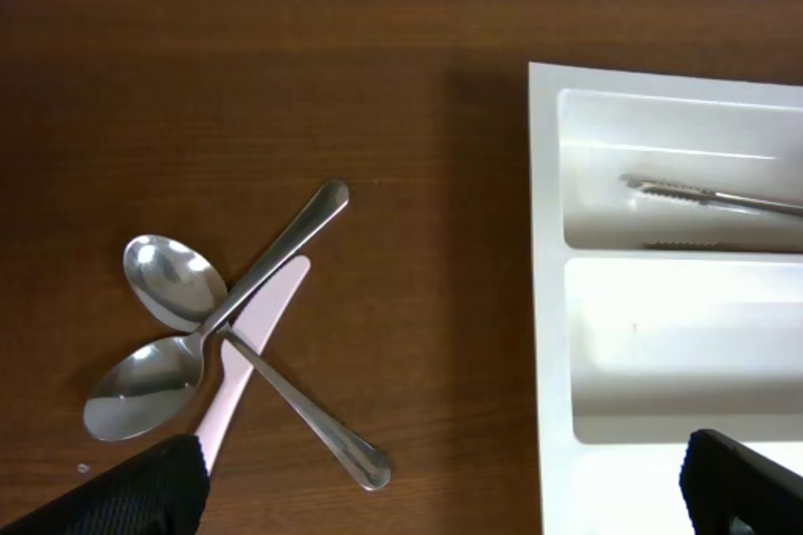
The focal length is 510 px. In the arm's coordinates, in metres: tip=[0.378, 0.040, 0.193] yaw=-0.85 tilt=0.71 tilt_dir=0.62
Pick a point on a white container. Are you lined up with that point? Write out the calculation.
White container: pixel (777, 349)
Going straight down, the gripper lands at: (413, 425)
Offset right in the image ~ 0.236 m
Offset up in the image ~ 0.050 m
Image right, in the arm's axes = (cos(yaw), sin(yaw)) = (cos(-0.85), sin(-0.85)) = (0.660, -0.751)
Image up, in the arm's axes = (-sin(yaw), cos(yaw)) = (0.751, 0.660)
Move = offset right * image right + offset up * image up = 0.236 * (0.660, -0.751) + 0.050 * (0.751, 0.660) = (0.193, -0.144) m
Goal = tip + move = (0.378, 0.040) + (0.193, -0.144) = (0.571, -0.104) m
Length of the move = sqrt(0.193**2 + (-0.144)**2) = 0.241 m
Lined up (within 0.02 m)? 0.241 >= 0.02, so no
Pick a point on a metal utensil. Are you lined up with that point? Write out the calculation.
Metal utensil: pixel (178, 286)
Going straight down, the gripper lands at: (413, 425)
Offset right in the image ~ -0.134 m
Offset up in the image ~ 0.074 m
Image right, in the arm's axes = (cos(yaw), sin(yaw)) = (cos(-0.85), sin(-0.85)) = (0.660, -0.751)
Image up, in the arm's axes = (-sin(yaw), cos(yaw)) = (0.751, 0.660)
Move = offset right * image right + offset up * image up = -0.134 * (0.660, -0.751) + 0.074 * (0.751, 0.660) = (-0.033, 0.149) m
Goal = tip + move = (0.378, 0.040) + (-0.033, 0.149) = (0.345, 0.189) m
Length of the move = sqrt((-0.033)**2 + 0.149**2) = 0.153 m
Lined up (within 0.02 m)? 0.153 >= 0.02, so no
